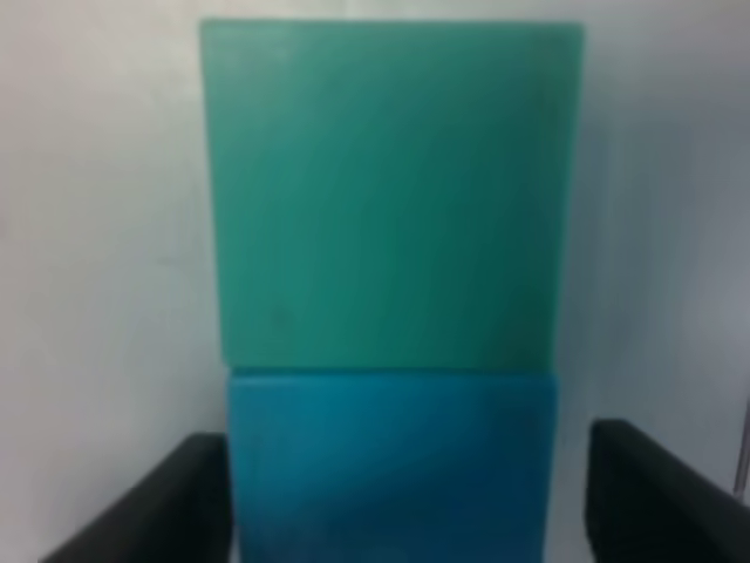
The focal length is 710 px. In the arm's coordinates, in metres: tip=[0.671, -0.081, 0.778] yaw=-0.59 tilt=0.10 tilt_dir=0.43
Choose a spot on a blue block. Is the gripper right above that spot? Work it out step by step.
Blue block: at (393, 463)
Going straight down, the gripper lands at: (392, 460)
Gap right in the picture ≈ -0.003 m
Gap up in the picture ≈ 0.015 m
Picture right, in the arm's axes = (cos(yaw), sin(yaw)) = (cos(-0.59), sin(-0.59)) = (0.831, -0.556)
Picture up, in the arm's axes = (-sin(yaw), cos(yaw)) = (0.556, 0.831)
Move = gap right × picture right + gap up × picture up = -0.003 × (0.831, -0.556) + 0.015 × (0.556, 0.831) = (0.006, 0.014) m
Goal = tip + move = (0.671, -0.081) + (0.006, 0.014) = (0.677, -0.067) m
Length of the move = √(0.006² + 0.014²) = 0.015 m
Lined up (within 0.02 m)? 0.015 < 0.02, so yes
